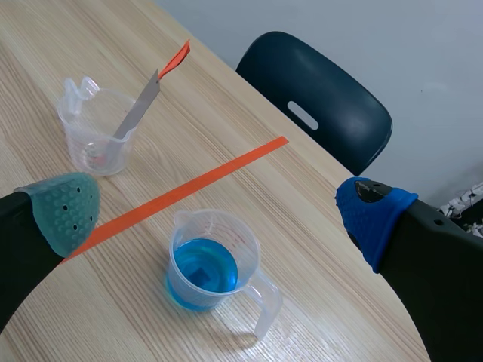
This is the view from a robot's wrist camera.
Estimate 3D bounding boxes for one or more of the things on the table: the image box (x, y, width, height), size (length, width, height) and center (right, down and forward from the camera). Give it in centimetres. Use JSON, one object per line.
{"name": "clear plastic measuring cup", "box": [168, 210, 114, 129], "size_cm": [13.4, 9.1, 8.5], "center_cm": [-2.2, 10.2, 33.3]}

